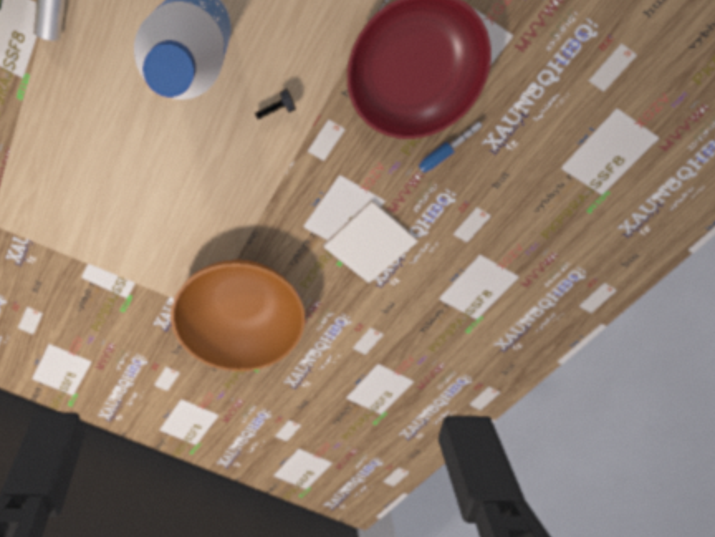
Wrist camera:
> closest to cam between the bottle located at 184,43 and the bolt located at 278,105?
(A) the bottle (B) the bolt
A
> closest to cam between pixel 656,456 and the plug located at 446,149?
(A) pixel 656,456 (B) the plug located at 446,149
B
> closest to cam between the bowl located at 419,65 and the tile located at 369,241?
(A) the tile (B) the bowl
B
